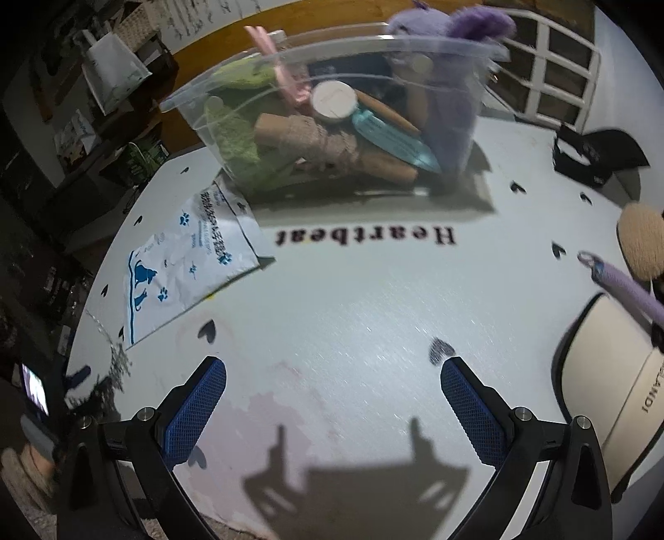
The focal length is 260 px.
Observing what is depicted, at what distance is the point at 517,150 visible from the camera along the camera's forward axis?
1.075 feet

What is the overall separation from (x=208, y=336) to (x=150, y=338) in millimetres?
113

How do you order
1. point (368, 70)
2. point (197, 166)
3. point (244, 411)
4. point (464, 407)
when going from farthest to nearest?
point (197, 166) > point (244, 411) > point (368, 70) > point (464, 407)

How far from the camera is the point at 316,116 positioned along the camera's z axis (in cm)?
23.6

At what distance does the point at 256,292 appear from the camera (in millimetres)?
286

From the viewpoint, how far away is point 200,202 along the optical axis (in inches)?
13.52

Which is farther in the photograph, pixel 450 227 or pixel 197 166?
pixel 197 166

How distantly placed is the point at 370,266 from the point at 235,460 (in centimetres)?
24.8

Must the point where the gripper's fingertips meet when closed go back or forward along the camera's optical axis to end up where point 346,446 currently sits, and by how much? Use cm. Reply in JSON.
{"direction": "forward", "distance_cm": 6.2}

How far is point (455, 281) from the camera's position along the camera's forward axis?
0.245 m

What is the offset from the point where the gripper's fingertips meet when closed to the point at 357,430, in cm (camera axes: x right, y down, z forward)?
(1.9, 8.9, 6.8)

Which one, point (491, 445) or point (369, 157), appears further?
point (369, 157)

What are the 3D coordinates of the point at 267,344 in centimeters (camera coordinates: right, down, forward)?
(-6.9, 6.0, 25.2)

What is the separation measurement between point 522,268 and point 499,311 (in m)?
0.067

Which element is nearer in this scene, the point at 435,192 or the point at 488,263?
the point at 488,263

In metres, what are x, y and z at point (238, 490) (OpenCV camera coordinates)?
(-0.095, 0.201, 0.180)

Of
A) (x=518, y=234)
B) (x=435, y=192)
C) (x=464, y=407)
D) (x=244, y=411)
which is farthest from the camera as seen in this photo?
(x=435, y=192)

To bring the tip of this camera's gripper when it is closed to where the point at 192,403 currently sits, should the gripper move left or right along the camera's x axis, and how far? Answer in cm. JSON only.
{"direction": "left", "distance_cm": 5.4}

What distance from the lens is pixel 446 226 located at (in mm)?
279

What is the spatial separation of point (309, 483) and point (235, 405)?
10.7 cm

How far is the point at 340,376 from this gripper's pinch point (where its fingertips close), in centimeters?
10.5

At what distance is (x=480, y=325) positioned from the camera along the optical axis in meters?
0.218

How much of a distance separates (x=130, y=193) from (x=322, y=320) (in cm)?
147.5

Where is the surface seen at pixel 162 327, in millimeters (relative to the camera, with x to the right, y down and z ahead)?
(-235, 57, 291)

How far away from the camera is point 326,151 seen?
26.2 centimetres

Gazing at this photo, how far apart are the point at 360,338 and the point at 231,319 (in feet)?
0.484

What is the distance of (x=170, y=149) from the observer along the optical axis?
3.629ft
